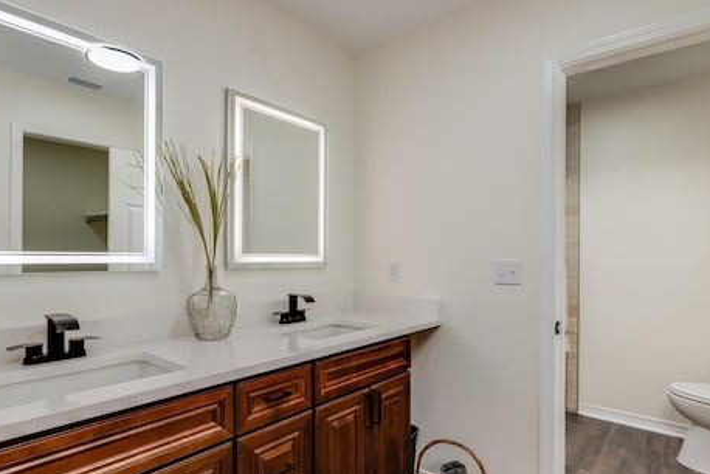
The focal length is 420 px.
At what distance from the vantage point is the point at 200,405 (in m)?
1.13

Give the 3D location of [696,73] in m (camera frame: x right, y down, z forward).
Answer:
(2.19, -1.04, 2.58)

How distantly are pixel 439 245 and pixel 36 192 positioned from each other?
1.62m

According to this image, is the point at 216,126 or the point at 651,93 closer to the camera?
the point at 216,126

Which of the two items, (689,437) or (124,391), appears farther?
(689,437)

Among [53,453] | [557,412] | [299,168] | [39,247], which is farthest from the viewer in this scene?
[299,168]

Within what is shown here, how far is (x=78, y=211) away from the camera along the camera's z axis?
4.85 feet

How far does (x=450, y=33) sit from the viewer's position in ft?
7.00

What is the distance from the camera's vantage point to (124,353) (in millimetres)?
1407

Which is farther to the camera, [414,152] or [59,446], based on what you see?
[414,152]

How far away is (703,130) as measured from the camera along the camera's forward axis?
2587 mm

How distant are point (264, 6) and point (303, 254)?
1.21 meters

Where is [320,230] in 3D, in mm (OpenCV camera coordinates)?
(-184, -33, 2306)

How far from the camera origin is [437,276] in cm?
210

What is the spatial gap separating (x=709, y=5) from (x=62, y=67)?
222cm

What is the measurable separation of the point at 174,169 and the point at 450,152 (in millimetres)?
1264

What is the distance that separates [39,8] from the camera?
141cm

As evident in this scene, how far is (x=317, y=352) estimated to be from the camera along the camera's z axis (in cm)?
143

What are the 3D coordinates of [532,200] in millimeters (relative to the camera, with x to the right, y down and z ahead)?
(785, -157, 1792)

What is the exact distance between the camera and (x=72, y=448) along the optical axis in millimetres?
917

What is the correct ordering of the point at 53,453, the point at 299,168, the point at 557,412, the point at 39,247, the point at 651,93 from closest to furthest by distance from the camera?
1. the point at 53,453
2. the point at 39,247
3. the point at 557,412
4. the point at 299,168
5. the point at 651,93

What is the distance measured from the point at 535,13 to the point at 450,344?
5.17 ft

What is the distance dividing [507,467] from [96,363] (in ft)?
5.59
